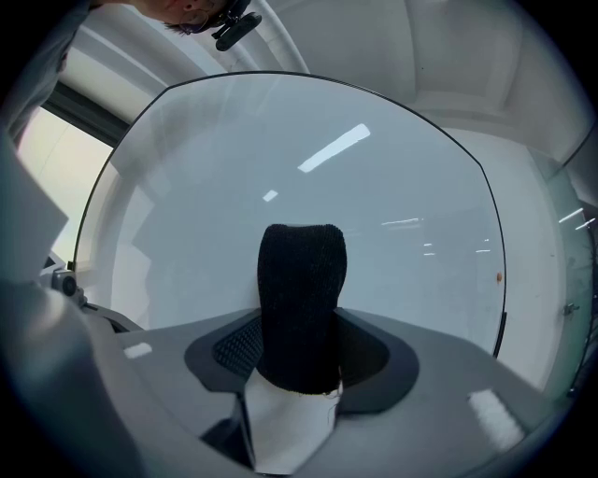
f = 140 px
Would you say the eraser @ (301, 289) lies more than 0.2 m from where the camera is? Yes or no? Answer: No
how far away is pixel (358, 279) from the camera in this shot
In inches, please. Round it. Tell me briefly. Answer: The depth of pixel (358, 279) is 6 in.
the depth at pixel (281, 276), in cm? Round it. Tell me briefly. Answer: In this image, the depth of pixel (281, 276) is roughly 9 cm.
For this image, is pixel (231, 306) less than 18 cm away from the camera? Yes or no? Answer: Yes
